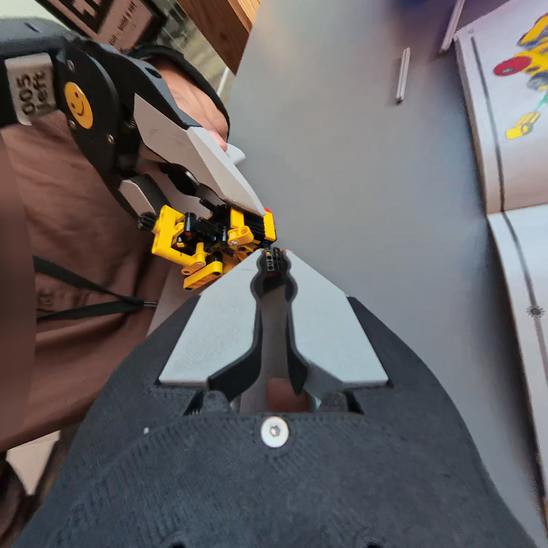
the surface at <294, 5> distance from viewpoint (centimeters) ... 27
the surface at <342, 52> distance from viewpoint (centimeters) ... 20
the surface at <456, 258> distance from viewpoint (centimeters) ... 11
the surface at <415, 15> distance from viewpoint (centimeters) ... 16
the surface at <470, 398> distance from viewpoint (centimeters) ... 9
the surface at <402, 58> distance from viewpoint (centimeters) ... 15
